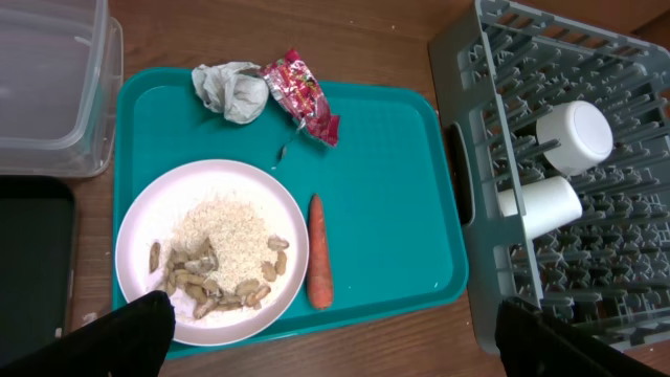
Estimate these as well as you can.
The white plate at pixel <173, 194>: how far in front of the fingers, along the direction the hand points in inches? 9 inches.
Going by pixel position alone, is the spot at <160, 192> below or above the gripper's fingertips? The spot at <160, 192> appears above the gripper's fingertips in the 2D image.
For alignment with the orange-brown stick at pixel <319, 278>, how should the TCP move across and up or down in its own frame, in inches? Left: 1 inch, then down: 7 inches.
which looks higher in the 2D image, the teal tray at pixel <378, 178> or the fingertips The teal tray at pixel <378, 178> is higher in the 2D image.
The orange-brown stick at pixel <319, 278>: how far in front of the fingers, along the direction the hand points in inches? 9 inches.
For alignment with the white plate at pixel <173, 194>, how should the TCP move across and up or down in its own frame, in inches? It's 7 inches left and 3 inches down.
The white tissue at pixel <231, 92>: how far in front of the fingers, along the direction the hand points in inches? 12 inches.
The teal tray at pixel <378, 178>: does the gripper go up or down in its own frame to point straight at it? Shift down.
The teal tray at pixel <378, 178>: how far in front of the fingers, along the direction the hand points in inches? 14 inches.
